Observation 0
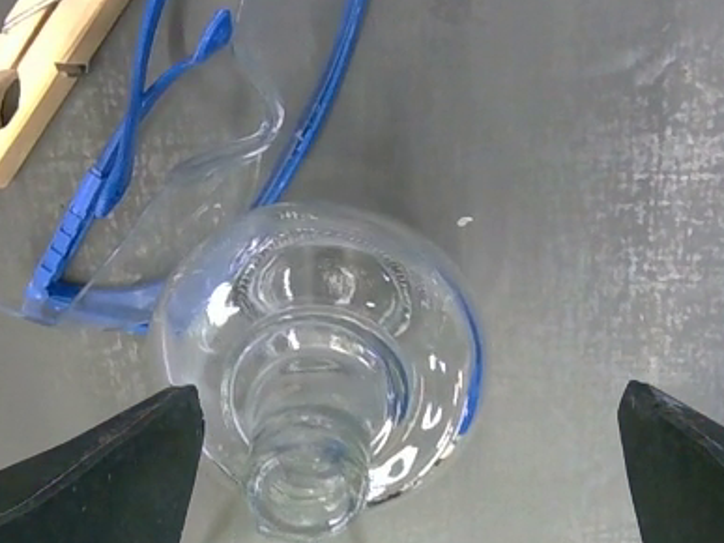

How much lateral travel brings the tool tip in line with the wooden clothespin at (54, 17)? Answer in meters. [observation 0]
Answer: 0.081 meters to the left
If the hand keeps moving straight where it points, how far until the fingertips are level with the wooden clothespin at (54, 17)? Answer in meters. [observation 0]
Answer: 0.076 meters
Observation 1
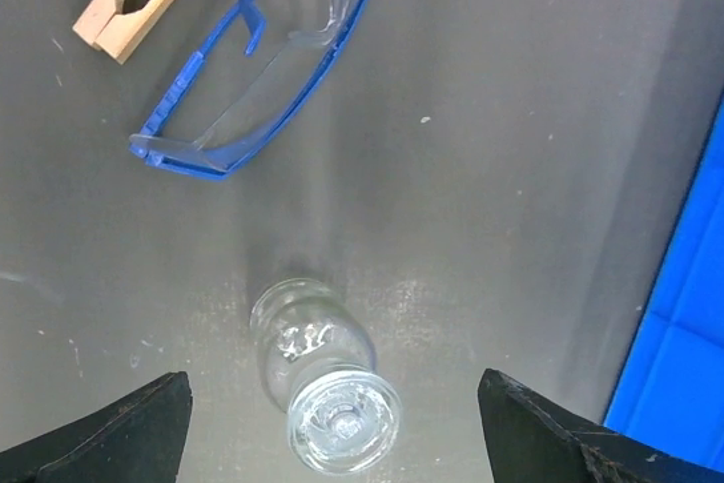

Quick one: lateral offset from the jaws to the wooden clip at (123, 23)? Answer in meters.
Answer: 0.071 meters to the left
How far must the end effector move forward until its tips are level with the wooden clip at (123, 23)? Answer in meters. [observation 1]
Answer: 0.106 meters
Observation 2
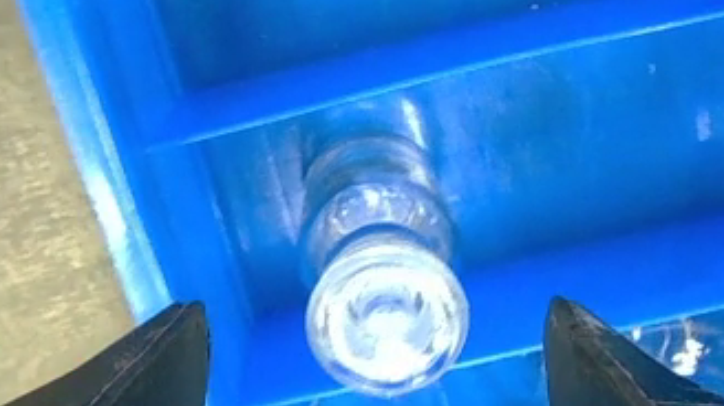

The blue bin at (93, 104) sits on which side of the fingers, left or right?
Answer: left
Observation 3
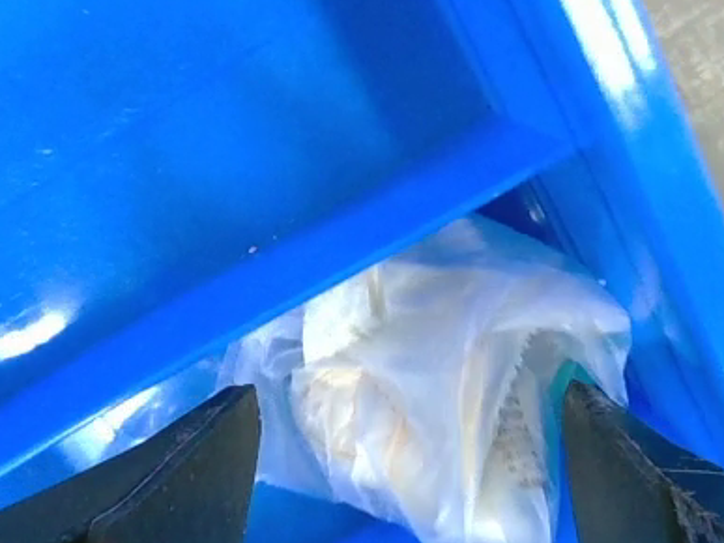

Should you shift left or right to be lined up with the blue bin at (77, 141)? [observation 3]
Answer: left
